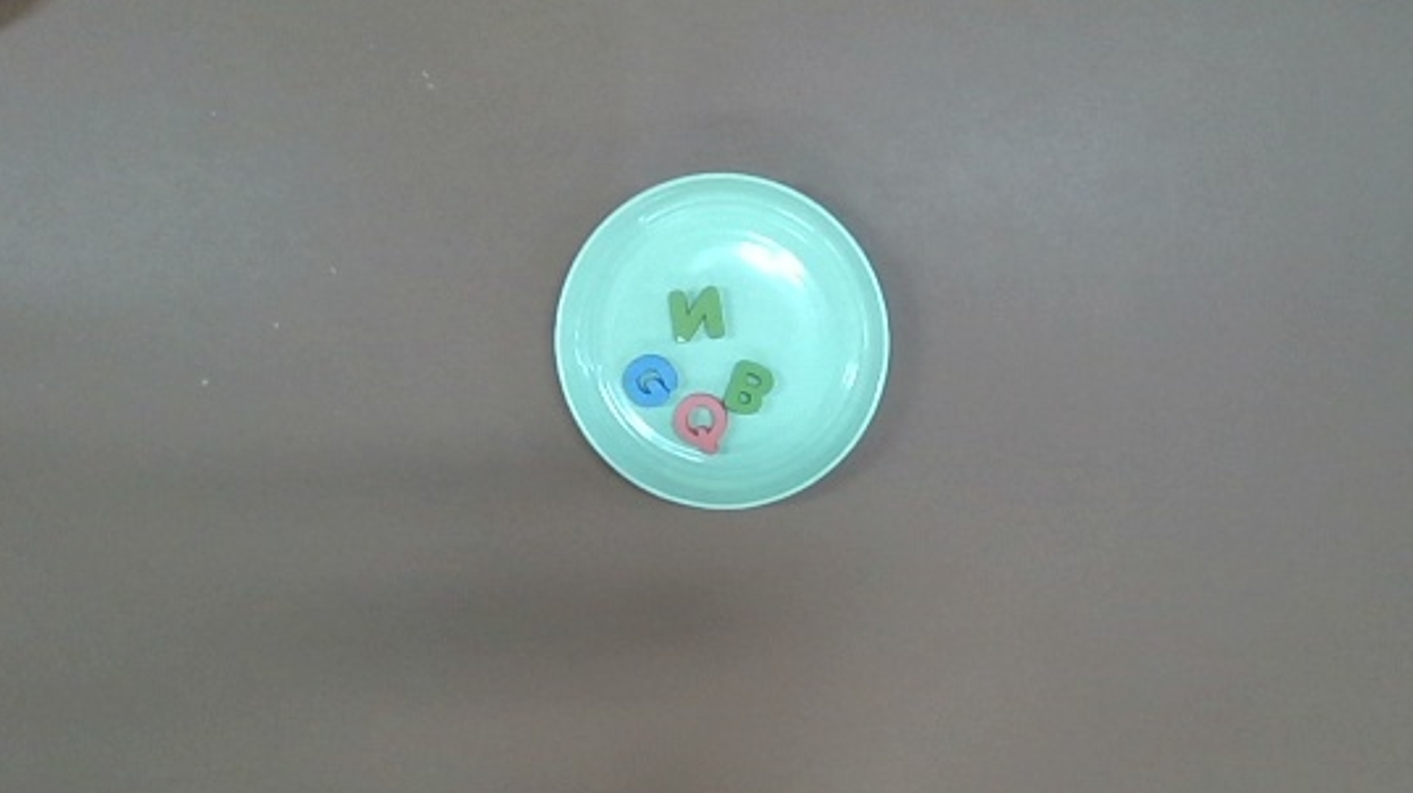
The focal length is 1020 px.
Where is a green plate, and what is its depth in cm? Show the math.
Location: (720, 321)
Opposite edges: (604, 223), (839, 459)
Size in pixels = √((839 - 604)² + (459 - 223)²) = 333 px
Real size ≈ 19.7 cm
Depth = focal length × real size / size in pixels = 1020 × 19.7 / 333 = 60.3 cm
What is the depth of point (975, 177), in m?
0.604
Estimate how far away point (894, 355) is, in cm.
62.5
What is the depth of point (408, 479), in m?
0.649
